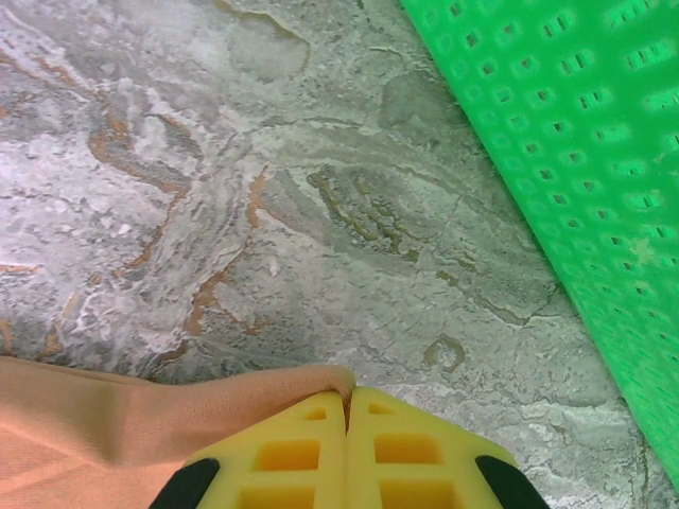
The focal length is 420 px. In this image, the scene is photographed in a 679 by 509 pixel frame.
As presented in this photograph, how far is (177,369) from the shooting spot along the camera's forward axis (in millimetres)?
106

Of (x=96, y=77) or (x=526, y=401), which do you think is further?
(x=526, y=401)

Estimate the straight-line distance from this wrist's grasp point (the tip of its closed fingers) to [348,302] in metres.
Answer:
0.035

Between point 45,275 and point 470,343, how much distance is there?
0.120m

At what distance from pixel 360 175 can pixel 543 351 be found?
3.52 inches

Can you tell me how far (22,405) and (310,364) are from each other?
67 millimetres

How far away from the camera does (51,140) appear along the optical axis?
96mm

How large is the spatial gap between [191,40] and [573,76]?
0.089 metres

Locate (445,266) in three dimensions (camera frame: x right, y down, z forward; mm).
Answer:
(33, 4, 130)

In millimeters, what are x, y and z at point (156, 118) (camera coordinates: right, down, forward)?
(-46, -34, 103)

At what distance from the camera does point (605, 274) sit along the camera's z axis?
0.105m

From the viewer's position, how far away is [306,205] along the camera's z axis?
11.6 centimetres

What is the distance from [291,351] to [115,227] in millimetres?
55

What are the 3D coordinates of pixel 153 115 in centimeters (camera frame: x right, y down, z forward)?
(-4.7, -3.5, 10.3)

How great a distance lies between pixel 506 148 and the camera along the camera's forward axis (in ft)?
0.363

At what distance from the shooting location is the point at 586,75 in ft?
0.236

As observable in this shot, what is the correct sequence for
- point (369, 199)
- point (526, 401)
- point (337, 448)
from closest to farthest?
point (337, 448) → point (369, 199) → point (526, 401)

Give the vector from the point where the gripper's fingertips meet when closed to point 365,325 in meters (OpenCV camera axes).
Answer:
(0.006, -0.015, 0.029)

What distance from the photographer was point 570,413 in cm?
14.8

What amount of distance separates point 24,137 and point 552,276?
0.519 ft

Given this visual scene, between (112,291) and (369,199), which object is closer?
(112,291)

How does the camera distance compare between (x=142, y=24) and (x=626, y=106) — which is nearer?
(x=626, y=106)

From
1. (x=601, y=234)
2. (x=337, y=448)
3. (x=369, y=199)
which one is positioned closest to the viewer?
(x=337, y=448)

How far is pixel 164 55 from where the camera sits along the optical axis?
10.3 centimetres

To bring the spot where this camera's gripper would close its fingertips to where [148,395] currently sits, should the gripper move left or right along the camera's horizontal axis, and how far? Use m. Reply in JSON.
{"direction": "left", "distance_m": 0.048}

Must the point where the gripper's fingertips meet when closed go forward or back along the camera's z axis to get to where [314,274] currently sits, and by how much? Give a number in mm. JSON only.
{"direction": "forward", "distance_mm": 24}

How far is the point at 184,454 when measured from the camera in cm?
10.1
